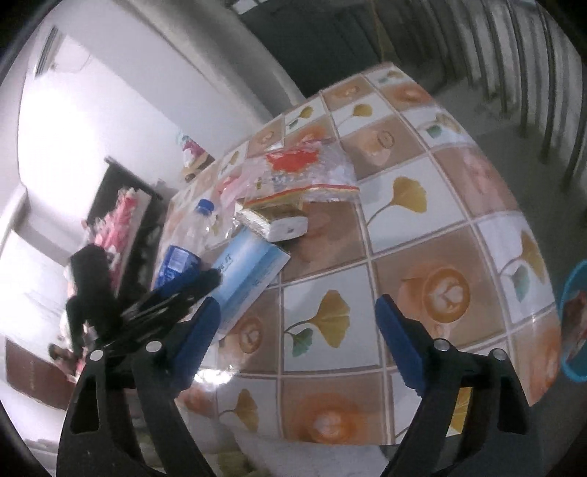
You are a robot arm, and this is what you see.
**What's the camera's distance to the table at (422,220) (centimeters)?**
~16.5 centimeters.

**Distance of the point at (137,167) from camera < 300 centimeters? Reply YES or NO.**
YES.

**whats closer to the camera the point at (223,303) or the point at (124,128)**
The point at (223,303).

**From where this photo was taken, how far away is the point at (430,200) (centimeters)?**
~16.7 centimeters.

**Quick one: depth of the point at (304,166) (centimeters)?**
~21.6 centimeters.

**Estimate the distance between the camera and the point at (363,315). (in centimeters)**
~16.0 centimeters.

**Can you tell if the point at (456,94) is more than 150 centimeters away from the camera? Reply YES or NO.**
NO.

